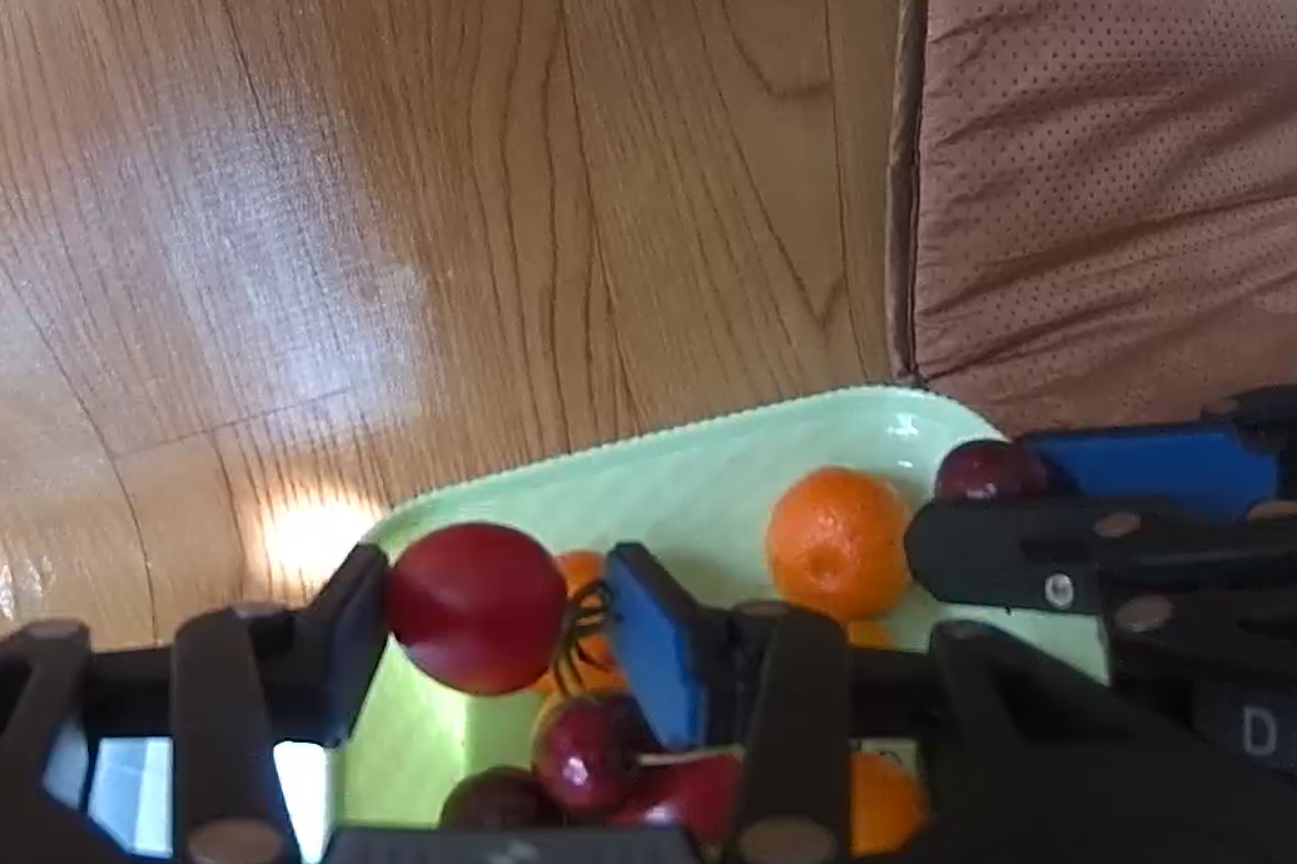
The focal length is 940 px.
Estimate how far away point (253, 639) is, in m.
0.104
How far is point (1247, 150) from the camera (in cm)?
32.1
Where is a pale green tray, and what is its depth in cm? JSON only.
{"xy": [690, 455], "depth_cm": 24.8}
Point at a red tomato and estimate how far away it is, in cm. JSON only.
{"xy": [477, 607], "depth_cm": 13.7}
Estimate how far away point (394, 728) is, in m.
0.206
